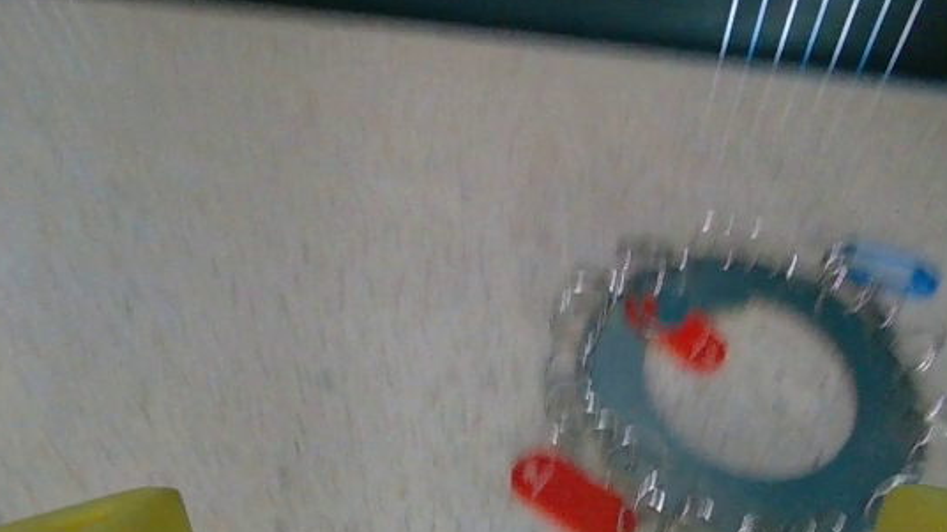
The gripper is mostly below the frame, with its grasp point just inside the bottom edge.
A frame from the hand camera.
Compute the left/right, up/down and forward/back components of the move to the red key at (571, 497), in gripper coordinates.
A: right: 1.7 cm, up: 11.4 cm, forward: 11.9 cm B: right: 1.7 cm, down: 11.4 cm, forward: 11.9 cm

B

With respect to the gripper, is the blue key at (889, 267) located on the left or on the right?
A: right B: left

A

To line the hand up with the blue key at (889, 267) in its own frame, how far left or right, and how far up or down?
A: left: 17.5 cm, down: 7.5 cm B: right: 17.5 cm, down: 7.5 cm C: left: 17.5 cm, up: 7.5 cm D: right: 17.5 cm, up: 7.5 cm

B

